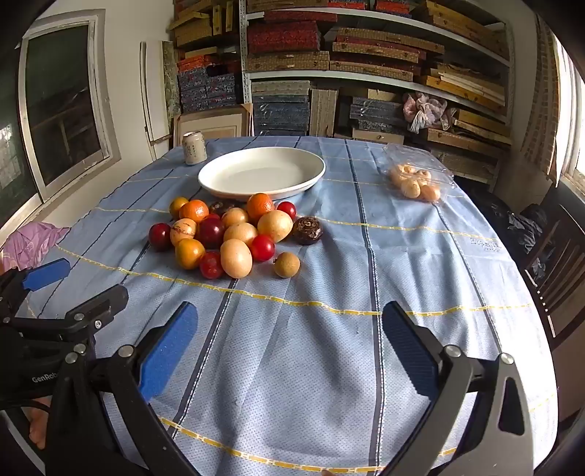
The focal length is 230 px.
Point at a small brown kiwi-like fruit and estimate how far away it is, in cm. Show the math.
Location: (287, 265)
Endpoints: (279, 275), (294, 255)
Span in pixels = sqrt((294 - 279)^2 + (275 - 255)^2) = 25 px
Actual span: about 2.9 cm
Depth = focal length * actual span / span in pixels = 230 * 2.9 / 25 = 26.7 cm
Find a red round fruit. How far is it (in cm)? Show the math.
Location: (263, 246)
Endpoints: (262, 234), (262, 261)
Span in pixels = 261 - 234 = 27 px
Actual span: about 3.2 cm
Depth = focal length * actual span / span in pixels = 230 * 3.2 / 27 = 27.3 cm
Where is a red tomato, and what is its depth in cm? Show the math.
Location: (210, 265)
Endpoints: (207, 251), (213, 278)
Span in pixels = sqrt((213 - 207)^2 + (278 - 251)^2) = 28 px
Actual span: about 3.2 cm
Depth = focal length * actual span / span in pixels = 230 * 3.2 / 28 = 26.3 cm
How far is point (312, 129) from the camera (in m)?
1.400
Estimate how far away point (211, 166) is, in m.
0.465
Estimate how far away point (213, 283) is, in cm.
25.2
